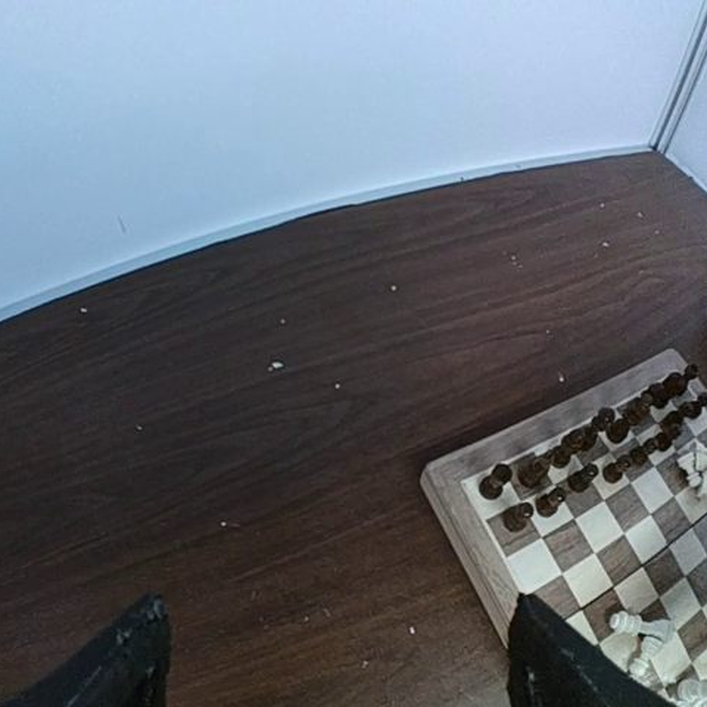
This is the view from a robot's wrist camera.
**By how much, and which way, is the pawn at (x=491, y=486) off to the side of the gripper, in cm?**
About 10.3 centimetres right.

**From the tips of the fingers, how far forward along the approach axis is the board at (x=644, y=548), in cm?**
About 15.9 centimetres along the axis.

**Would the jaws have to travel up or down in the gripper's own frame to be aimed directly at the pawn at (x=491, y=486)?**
The gripper should go down.

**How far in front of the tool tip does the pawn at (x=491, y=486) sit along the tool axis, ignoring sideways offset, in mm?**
Still 199 millimetres.

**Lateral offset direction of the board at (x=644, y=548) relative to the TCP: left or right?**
Pretty sure it's right.

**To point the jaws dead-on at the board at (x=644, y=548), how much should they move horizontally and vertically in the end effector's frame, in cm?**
You'd move 22.3 centimetres right and 15.7 centimetres down.

